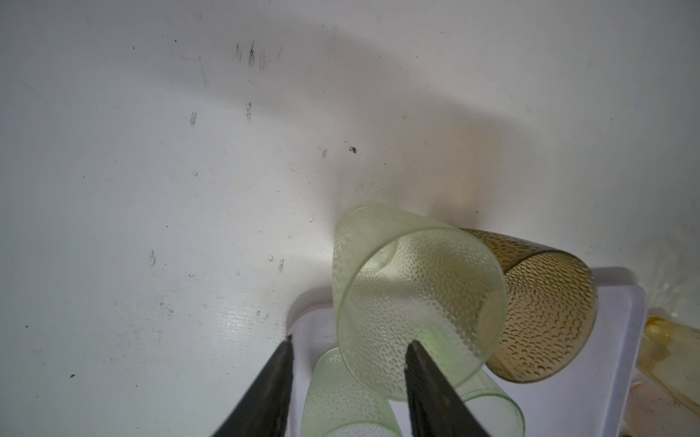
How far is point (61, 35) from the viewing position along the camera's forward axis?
0.521 feet

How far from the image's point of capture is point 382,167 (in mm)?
204

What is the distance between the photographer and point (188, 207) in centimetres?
18.8

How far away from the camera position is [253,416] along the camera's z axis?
0.202 ft

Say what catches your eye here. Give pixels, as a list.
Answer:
- tall pale green glass (409, 288)

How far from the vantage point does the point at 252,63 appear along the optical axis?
17.8 cm

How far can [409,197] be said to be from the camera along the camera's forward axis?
0.212m

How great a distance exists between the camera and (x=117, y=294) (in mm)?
192

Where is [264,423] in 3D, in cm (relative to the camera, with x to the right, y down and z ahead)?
(-2.2, 5.1, 6.4)

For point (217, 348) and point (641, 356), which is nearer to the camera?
point (217, 348)

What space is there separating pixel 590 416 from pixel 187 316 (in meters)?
0.455

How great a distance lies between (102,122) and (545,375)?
0.326 m

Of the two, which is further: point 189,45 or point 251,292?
point 251,292

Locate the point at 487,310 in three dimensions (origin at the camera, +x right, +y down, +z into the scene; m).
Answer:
(0.068, 0.045, 0.121)

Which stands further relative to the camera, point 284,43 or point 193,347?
point 193,347

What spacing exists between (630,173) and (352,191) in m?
0.278

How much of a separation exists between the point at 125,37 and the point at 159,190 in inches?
3.77

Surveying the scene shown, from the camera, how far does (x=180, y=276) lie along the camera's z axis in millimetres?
196
